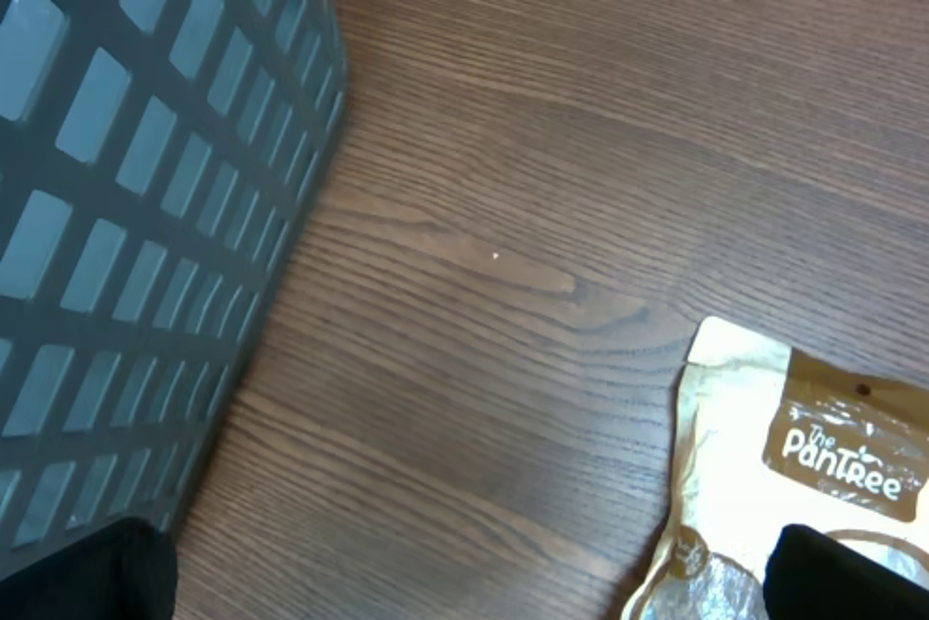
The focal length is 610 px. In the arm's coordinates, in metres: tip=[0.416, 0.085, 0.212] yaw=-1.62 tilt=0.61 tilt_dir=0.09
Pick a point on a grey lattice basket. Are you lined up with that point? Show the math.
Grey lattice basket: at (93, 134)
Where the gripper would land if lowered straight down: (495, 470)
Error right in the image ≈ -0.094 m
Error up in the image ≈ 0.091 m
Image right, in the arm's axes = (cos(yaw), sin(yaw)) = (cos(-1.62), sin(-1.62)) = (-0.049, -0.999)
Image up, in the arm's axes = (-sin(yaw), cos(yaw)) = (0.999, -0.049)
Move = error right × image right + error up × image up = -0.094 × (-0.049, -0.999) + 0.091 × (0.999, -0.049) = (0.096, 0.089) m
Target = tip + move = (0.416, 0.085) + (0.096, 0.089) = (0.512, 0.174) m
Distance to move = √(0.096² + 0.089²) = 0.131 m
Lined up (within 0.02 m)? 0.131 ≥ 0.02, so no
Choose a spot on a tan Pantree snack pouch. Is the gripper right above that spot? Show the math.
Tan Pantree snack pouch: at (826, 449)
Where the gripper would land if lowered straight down: (495, 470)
Error right in the image ≈ 0.150 m
Error up in the image ≈ 0.013 m
Image right, in the arm's axes = (cos(yaw), sin(yaw)) = (cos(-1.62), sin(-1.62)) = (-0.049, -0.999)
Image up, in the arm's axes = (-sin(yaw), cos(yaw)) = (0.999, -0.049)
Move = error right × image right + error up × image up = 0.150 × (-0.049, -0.999) + 0.013 × (0.999, -0.049) = (0.006, -0.150) m
Target = tip + move = (0.416, 0.085) + (0.006, -0.150) = (0.422, -0.065) m
Distance to move = √(0.006² + (-0.150)²) = 0.150 m
Lined up (within 0.02 m)? 0.150 ≥ 0.02, so no
